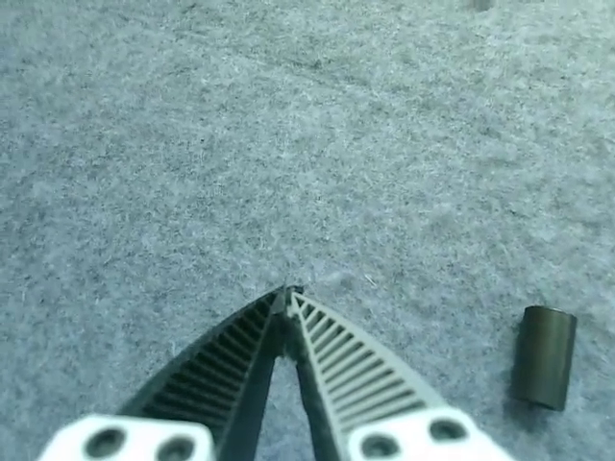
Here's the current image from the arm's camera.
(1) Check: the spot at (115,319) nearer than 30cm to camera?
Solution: yes
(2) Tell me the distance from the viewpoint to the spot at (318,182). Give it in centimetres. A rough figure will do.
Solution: 20cm
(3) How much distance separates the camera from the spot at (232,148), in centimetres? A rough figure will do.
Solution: 21cm
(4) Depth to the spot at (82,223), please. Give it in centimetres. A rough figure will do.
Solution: 21cm
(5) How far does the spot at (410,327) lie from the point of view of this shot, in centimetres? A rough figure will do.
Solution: 18cm
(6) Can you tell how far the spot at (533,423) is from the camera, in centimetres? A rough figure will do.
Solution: 16cm
